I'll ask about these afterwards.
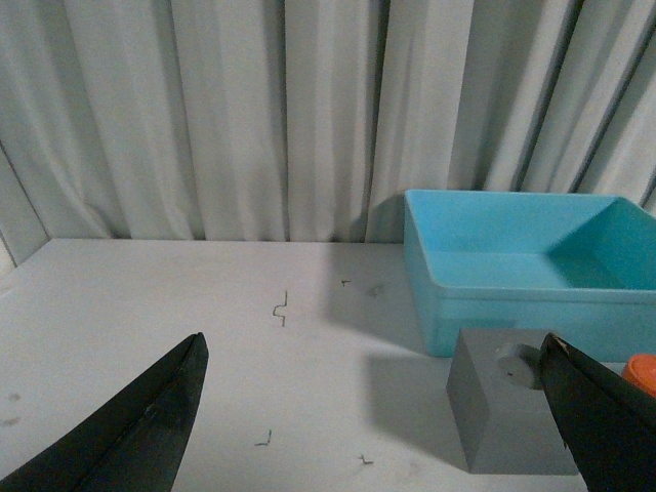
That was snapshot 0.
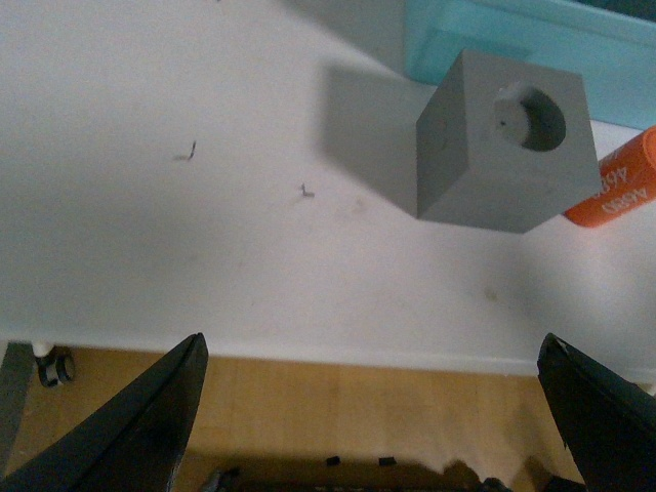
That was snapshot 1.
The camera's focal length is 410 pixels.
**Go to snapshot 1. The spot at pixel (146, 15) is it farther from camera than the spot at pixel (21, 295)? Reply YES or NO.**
YES

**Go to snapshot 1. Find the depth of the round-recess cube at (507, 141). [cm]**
about 24.9 cm

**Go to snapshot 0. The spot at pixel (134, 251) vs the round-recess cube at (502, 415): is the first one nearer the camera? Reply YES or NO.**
NO

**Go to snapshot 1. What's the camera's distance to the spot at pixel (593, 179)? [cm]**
about 25.2 cm

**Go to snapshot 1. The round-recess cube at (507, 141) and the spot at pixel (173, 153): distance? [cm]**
about 22.7 cm

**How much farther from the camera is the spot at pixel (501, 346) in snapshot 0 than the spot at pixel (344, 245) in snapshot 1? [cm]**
5.5 cm

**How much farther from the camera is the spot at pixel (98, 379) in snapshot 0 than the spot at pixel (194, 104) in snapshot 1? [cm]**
11.0 cm

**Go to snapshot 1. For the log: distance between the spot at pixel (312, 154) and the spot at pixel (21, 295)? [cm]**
about 21.4 cm

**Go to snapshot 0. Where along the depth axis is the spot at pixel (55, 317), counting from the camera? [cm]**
about 50.3 cm

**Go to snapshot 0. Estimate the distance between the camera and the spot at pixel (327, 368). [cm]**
about 43.7 cm

